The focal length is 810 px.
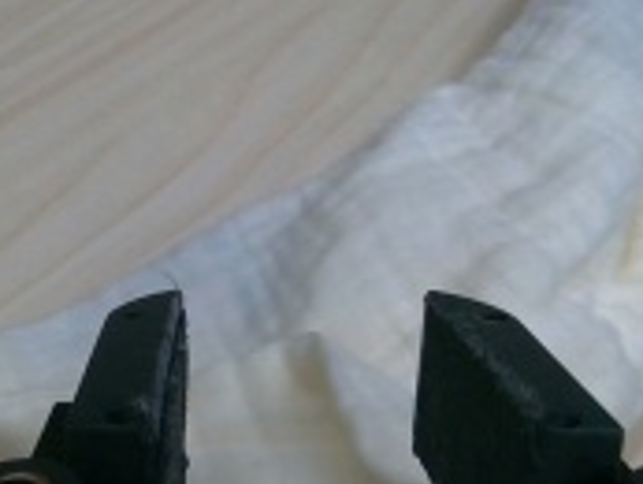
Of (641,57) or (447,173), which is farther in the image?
(641,57)

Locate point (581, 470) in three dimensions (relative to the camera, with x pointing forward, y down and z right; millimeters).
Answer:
(72, 20, 23)

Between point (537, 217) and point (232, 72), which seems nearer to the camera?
point (537, 217)

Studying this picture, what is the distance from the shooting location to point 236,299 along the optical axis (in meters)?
0.171

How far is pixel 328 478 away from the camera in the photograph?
126mm

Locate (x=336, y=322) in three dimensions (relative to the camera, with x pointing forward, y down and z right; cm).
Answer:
(15.1, 1.5, 0.2)

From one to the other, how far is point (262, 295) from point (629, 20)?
123mm

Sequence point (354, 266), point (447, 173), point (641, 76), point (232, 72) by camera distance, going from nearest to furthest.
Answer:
point (354, 266) < point (447, 173) < point (641, 76) < point (232, 72)

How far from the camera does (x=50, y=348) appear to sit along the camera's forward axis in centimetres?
17.2

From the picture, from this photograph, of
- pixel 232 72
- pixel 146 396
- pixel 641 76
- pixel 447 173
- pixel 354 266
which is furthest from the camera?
pixel 232 72

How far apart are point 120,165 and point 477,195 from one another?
0.095m

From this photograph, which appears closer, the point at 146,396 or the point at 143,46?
the point at 146,396

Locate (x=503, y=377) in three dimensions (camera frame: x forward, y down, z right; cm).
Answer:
(8.0, 1.3, 1.8)

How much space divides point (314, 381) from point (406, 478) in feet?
0.071

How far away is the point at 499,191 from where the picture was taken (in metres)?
0.182

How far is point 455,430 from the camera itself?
0.087 metres

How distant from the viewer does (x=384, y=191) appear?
0.178 meters

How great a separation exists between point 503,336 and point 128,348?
0.040 m

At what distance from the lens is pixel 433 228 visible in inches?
6.81

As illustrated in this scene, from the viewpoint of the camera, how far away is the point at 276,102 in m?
0.235

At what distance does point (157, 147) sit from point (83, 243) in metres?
0.037

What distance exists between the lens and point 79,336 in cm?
17.5
